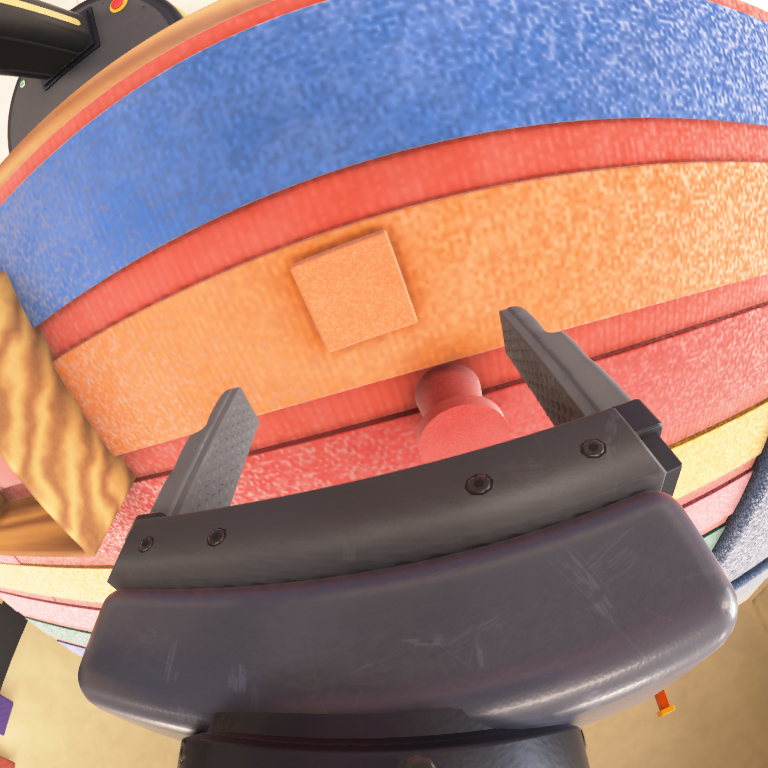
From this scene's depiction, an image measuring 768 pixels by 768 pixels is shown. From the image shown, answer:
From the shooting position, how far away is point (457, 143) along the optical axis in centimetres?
22.6

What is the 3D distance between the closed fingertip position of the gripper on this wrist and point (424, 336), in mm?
145

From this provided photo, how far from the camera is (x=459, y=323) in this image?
0.946ft

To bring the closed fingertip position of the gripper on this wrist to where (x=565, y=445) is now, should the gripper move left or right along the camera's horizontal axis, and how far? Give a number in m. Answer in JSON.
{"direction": "right", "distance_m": 0.037}

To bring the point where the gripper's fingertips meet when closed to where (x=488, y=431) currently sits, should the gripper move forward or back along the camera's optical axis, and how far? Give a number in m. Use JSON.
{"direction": "forward", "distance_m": 0.112}

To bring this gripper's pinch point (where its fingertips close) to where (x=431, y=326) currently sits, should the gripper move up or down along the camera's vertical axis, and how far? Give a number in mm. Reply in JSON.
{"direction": "up", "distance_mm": 38}

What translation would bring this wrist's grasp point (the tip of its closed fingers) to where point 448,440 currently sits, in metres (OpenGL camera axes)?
(0.052, -0.046, -0.114)

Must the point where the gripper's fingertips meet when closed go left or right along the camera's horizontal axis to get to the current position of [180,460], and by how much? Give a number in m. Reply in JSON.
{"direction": "left", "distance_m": 0.065}

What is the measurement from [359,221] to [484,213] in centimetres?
8.8

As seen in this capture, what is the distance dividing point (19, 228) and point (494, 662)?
0.42 metres

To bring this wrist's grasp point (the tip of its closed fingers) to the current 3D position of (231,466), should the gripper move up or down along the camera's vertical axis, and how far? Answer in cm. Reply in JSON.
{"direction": "down", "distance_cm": 3.7}

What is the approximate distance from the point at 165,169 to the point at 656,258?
1.299ft

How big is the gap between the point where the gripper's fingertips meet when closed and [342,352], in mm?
145

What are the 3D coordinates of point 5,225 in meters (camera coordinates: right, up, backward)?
(-0.350, 0.146, -0.208)

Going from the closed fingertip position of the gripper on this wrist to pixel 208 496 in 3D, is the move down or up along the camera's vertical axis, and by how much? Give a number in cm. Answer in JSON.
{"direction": "down", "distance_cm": 4.3}

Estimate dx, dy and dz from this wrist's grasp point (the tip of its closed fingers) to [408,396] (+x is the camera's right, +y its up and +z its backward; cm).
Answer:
(2.7, -1.7, -17.4)

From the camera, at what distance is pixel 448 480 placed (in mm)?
63

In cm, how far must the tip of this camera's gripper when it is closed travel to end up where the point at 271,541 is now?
10.1

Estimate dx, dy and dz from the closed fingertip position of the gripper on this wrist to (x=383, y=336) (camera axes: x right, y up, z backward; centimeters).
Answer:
(0.5, 3.0, -13.6)

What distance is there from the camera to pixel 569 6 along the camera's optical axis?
0.16 meters
